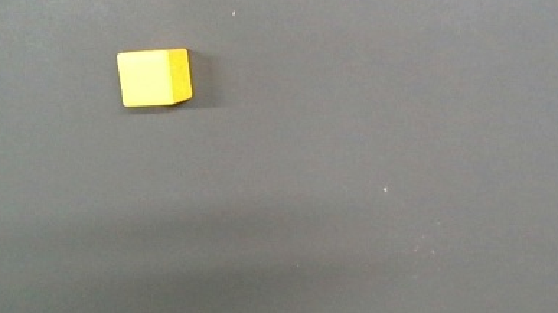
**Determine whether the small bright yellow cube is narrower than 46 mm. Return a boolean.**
false

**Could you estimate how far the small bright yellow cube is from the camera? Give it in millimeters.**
512 mm

